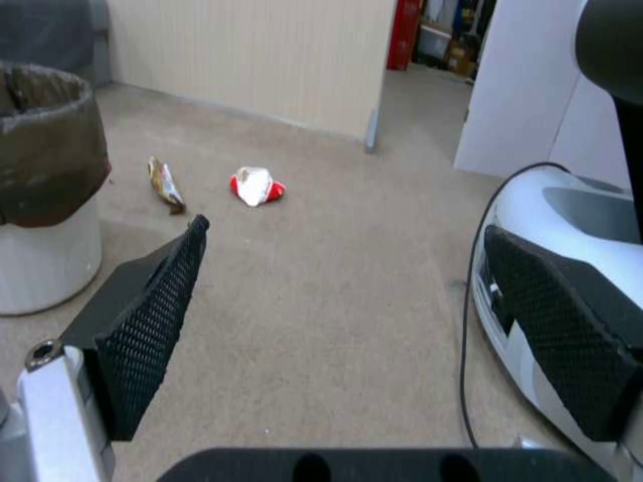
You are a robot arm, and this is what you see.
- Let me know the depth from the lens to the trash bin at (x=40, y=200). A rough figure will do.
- ~48 centimetres
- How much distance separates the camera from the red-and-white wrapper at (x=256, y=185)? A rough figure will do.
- ~95 centimetres
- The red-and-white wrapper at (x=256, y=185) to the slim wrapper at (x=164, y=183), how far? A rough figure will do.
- ~25 centimetres
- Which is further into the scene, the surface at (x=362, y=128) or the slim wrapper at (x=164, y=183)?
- The surface at (x=362, y=128)
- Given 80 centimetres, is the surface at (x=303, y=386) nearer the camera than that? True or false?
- True
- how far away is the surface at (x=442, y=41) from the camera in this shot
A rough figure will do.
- ~383 centimetres
